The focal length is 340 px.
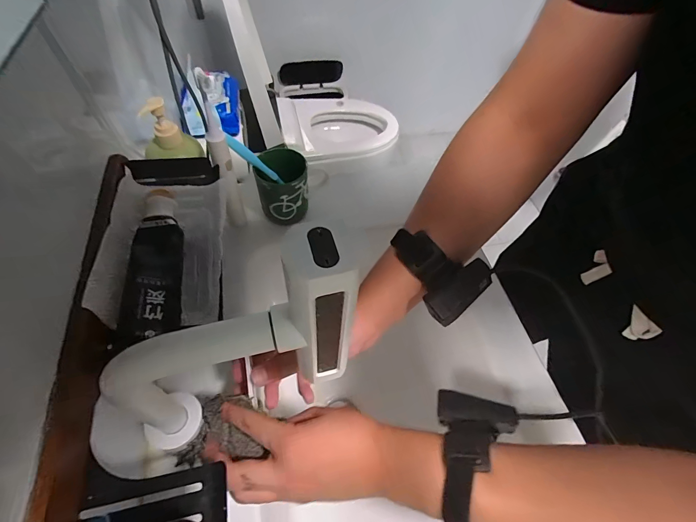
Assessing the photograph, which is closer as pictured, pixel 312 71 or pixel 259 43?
pixel 259 43

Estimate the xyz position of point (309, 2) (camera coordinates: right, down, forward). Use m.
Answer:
(-0.148, -0.999, 1.306)

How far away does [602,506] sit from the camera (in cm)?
21.1

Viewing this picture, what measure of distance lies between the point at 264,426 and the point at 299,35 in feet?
4.96

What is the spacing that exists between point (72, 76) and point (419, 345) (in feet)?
2.40

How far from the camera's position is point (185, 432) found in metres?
0.30

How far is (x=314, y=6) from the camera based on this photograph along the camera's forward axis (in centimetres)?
133.4

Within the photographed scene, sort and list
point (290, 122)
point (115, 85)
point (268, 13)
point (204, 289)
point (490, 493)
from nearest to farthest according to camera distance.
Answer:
point (490, 493) < point (204, 289) < point (115, 85) < point (268, 13) < point (290, 122)

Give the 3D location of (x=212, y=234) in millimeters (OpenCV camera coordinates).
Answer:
(-156, -30, 388)

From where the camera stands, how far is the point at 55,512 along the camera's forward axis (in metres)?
0.24

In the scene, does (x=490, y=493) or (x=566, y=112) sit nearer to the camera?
(x=490, y=493)

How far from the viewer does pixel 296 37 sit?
4.492 feet

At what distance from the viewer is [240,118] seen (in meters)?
0.79

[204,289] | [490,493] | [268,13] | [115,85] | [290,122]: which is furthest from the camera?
[290,122]

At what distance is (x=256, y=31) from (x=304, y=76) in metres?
0.34

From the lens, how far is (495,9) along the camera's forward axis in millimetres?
1515

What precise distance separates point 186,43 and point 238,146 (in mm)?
1140

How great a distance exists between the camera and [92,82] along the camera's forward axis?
23.56 inches

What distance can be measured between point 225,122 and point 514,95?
2.080ft

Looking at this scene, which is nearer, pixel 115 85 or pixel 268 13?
pixel 115 85

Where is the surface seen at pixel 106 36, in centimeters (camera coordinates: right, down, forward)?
(-38.4, -35.7, 53.8)

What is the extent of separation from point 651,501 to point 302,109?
151.1 cm

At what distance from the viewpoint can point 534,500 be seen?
0.23 m
